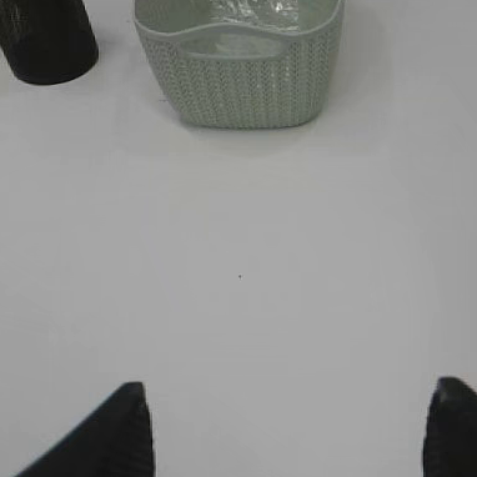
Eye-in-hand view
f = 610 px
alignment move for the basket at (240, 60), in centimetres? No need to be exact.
Left: 2 cm and up: 3 cm
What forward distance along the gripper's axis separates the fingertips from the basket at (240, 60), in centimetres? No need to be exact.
Around 35 cm
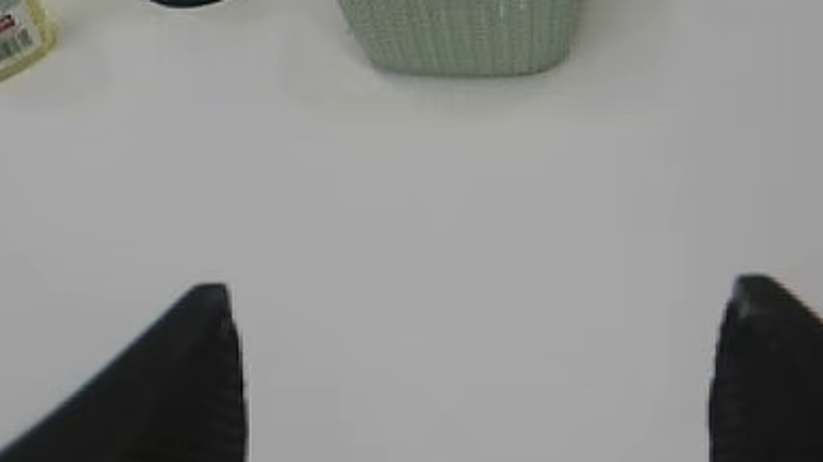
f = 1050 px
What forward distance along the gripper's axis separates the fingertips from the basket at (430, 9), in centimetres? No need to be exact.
Around 42 cm
